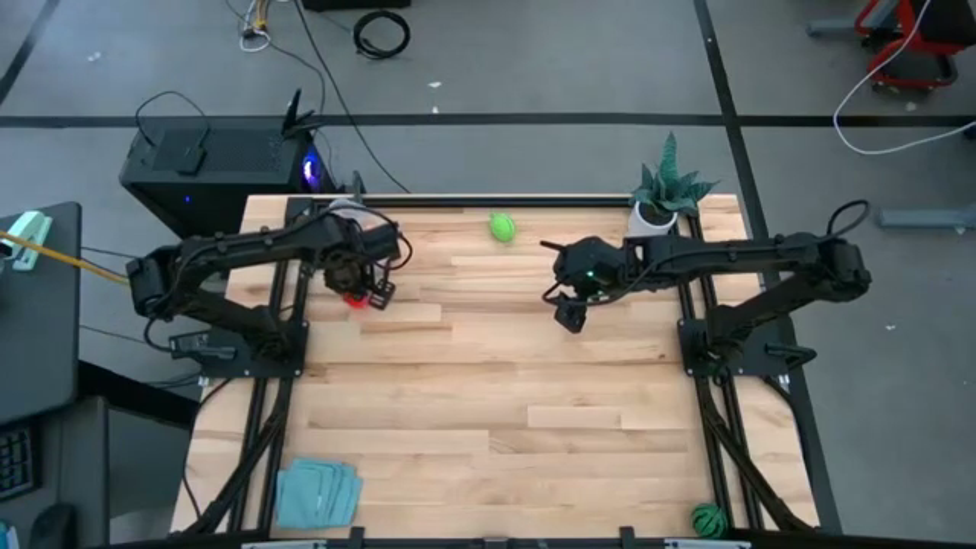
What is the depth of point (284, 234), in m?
0.731
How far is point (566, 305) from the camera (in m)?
0.831
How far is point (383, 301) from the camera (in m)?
0.906
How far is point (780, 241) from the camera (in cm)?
67.6
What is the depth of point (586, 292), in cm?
84.3
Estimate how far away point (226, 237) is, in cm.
69.4
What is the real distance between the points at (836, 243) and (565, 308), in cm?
41.0
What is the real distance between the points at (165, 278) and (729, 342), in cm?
94.3
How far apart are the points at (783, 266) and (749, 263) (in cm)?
4.5
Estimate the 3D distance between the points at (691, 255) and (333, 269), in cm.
56.4
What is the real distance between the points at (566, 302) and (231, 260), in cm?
52.5
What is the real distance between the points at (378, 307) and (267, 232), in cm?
25.3
